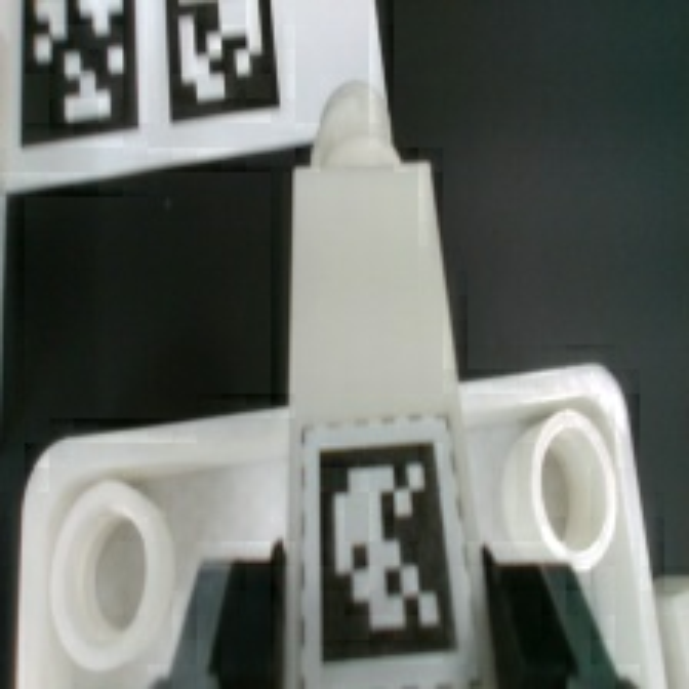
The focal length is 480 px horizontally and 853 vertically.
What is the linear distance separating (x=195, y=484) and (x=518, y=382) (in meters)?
0.126

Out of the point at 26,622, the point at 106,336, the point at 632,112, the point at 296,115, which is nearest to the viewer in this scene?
the point at 26,622

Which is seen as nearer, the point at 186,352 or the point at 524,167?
the point at 186,352

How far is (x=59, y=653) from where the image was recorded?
6.68 inches

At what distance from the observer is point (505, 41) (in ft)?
0.800

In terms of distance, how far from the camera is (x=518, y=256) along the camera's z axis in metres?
0.224

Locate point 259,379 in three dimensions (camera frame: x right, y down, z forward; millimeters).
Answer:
(-37, 9, 200)

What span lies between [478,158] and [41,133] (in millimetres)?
193

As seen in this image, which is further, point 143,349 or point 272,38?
point 272,38

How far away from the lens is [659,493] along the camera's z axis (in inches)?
8.42

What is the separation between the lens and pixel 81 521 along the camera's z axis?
16.4 centimetres

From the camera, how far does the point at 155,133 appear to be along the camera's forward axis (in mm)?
213

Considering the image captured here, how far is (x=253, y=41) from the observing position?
0.227 meters

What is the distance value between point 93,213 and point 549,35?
22.0 centimetres

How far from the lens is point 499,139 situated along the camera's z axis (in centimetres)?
23.3

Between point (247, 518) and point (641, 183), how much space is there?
0.677 ft

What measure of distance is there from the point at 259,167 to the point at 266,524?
0.088 metres

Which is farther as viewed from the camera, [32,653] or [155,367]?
[155,367]

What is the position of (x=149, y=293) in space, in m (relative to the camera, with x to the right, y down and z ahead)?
(-0.083, -0.011, 0.201)

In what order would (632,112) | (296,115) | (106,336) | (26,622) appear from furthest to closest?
(632,112) > (296,115) > (106,336) > (26,622)

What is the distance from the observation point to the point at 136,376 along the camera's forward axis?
0.195 metres

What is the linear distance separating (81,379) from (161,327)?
3.2 centimetres

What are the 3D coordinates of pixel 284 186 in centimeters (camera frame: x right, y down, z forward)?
(-2.9, -3.8, 21.6)
